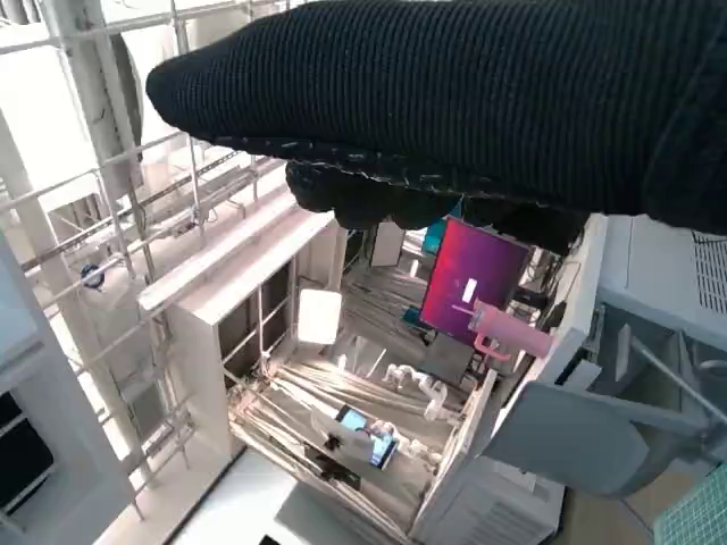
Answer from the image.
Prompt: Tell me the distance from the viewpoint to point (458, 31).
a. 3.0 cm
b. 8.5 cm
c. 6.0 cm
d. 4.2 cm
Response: c. 6.0 cm

